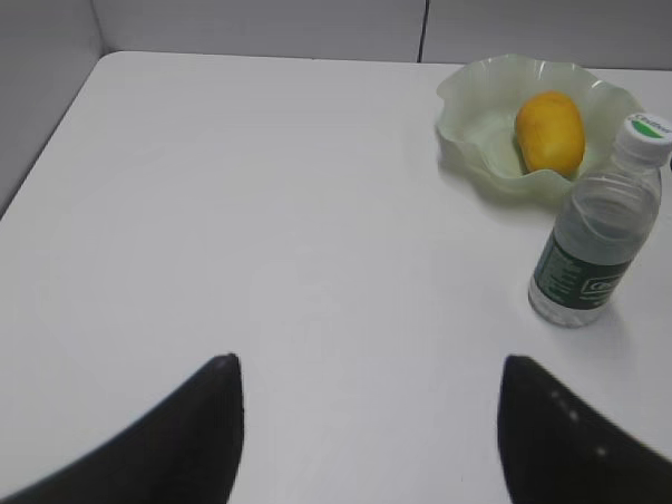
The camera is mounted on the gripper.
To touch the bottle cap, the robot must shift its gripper 16.1 centimetres right, 2.2 centimetres up and 22.0 centimetres forward.
